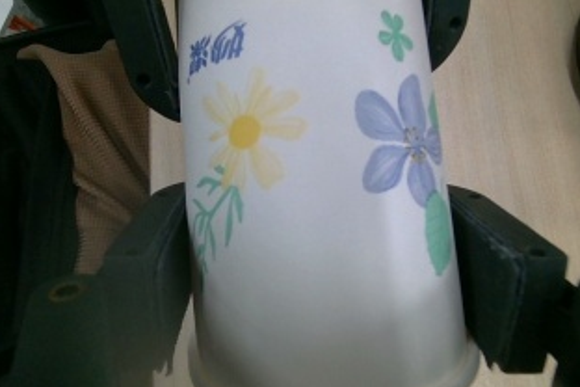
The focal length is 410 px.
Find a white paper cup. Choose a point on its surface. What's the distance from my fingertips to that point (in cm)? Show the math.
Where the fingertips would meet: pixel (310, 209), depth ≈ 11.2 cm
White paper cup: pixel (329, 300), depth ≈ 5.6 cm
Ahead = object depth - fingertip depth = 5.6 - 11.2 = -5.6 cm
Right of the fingertips ≈ -0.2 cm
Down from the fingertips ≈ 0.9 cm
Straight-line distance = sqrt(ahead^2 + right^2 + down^2) = sqrt((-5.6)^2 + (-0.2)^2 + 0.9^2) = 5.7 cm
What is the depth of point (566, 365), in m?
0.060
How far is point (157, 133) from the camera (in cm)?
18.0
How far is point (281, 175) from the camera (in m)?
0.058
